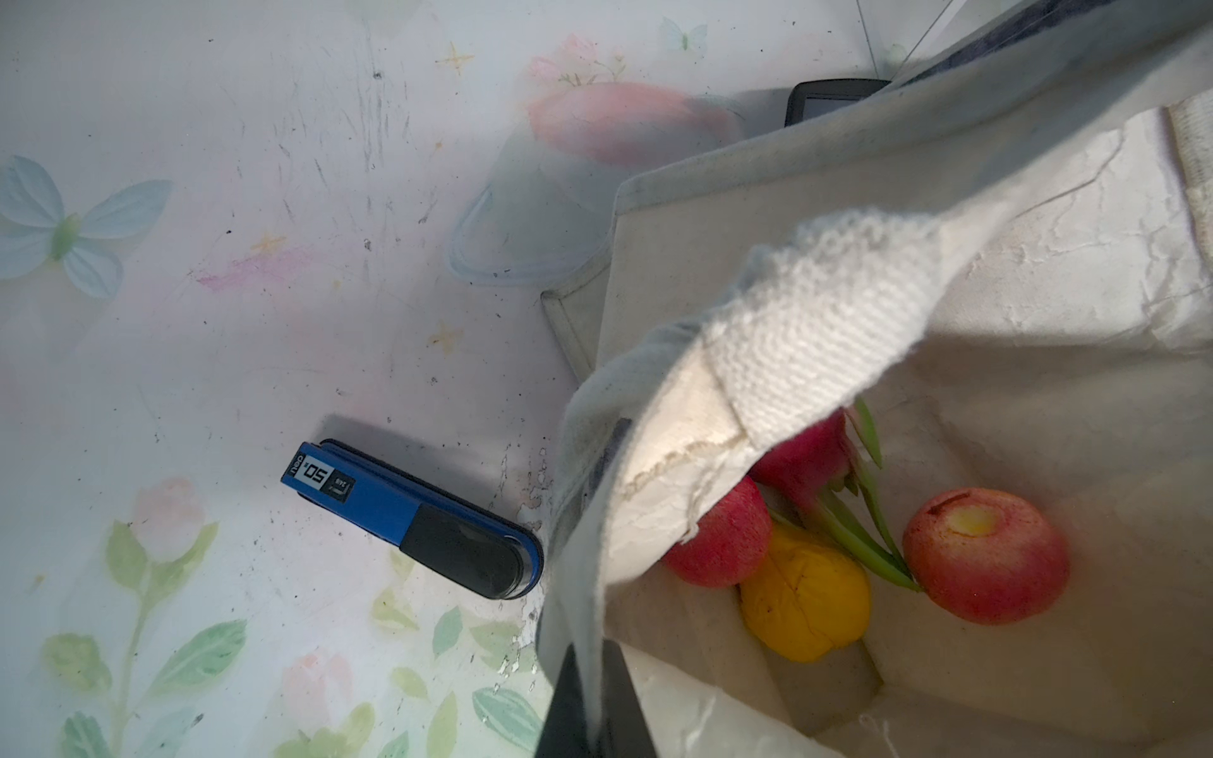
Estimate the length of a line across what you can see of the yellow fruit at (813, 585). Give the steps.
Physical size ≈ 5.4 cm
Endpoints: (778, 654), (833, 547)
Size in the image = √((833 - 778)² + (654 - 547)²) = 120 px
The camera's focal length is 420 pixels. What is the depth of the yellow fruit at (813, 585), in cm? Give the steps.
Depth = focal length · physical size / size in the image = 420 · 5.4 / 120 = 18.9 cm
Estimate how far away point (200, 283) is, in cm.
28.1
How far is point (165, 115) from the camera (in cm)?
29.9
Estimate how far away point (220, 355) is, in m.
0.275
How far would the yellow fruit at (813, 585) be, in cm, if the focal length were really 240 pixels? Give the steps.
Depth = focal length · physical size / size in the image = 240 · 5.4 / 120 = 10.8 cm
